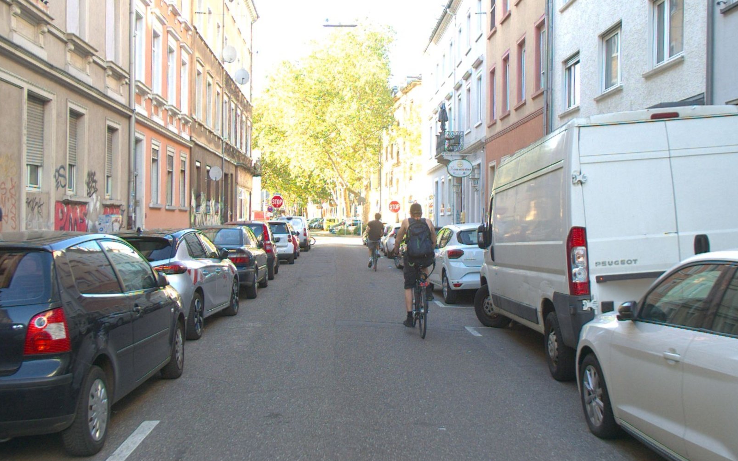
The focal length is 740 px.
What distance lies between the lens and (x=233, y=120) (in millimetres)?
41995

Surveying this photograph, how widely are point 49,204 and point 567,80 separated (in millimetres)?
13192

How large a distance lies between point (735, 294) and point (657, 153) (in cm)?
319

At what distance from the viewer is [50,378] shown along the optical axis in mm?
4587

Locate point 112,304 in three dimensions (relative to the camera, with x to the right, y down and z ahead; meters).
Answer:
(-1.88, 0.52, 5.44)

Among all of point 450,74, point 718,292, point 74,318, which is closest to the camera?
point 718,292

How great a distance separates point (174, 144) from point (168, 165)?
1173 millimetres

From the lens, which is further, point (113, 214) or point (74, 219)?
point (113, 214)

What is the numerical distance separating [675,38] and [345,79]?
6153cm

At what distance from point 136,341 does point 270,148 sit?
73.1 meters

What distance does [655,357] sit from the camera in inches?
182

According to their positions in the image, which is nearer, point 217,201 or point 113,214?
point 113,214

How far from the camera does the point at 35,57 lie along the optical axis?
13.8m

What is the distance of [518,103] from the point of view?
2485 cm

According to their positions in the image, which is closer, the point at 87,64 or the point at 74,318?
the point at 74,318

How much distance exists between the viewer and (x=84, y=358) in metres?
4.66

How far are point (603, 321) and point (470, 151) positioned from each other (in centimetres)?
2827

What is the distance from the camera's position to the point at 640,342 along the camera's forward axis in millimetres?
4906

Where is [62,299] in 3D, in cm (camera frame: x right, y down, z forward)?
(-197, 42, 475)

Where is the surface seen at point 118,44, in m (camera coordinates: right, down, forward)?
(-6.74, -4.79, 19.94)

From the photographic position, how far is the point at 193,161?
2994 centimetres

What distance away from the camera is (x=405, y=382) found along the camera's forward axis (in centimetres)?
736

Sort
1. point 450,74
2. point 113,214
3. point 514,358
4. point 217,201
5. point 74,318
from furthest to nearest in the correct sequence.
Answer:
point 450,74 > point 217,201 > point 113,214 > point 514,358 > point 74,318
